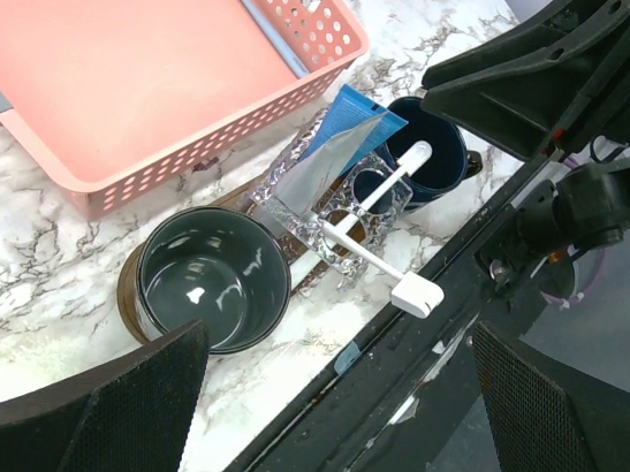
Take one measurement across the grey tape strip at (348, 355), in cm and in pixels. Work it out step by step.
True size ~ 3.0 cm
Endpoints: (335, 369), (357, 347)
Size in pixels = sqrt((357 - 335)**2 + (369 - 347)**2) = 31 px
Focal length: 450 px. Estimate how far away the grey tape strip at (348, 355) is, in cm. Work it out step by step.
Depth = focal length * true size / size in pixels = 450 * 3.0 / 31 = 43.5 cm
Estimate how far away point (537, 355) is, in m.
0.111
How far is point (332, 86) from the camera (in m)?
0.493
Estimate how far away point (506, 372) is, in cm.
11.7
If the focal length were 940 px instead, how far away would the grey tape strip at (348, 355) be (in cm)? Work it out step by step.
Depth = focal length * true size / size in pixels = 940 * 3.0 / 31 = 91.0 cm
